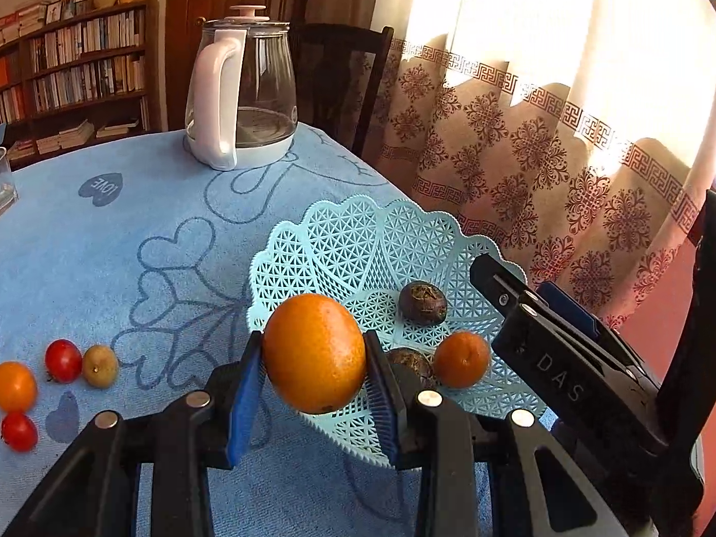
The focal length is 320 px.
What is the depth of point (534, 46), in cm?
45.5
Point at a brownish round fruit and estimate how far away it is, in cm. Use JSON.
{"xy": [312, 340], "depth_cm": 9.8}
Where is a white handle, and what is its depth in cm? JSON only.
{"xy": [218, 66], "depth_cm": 25.0}
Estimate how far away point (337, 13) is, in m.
1.19
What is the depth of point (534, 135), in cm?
58.7
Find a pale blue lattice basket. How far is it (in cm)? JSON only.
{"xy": [355, 251], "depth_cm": 26.4}
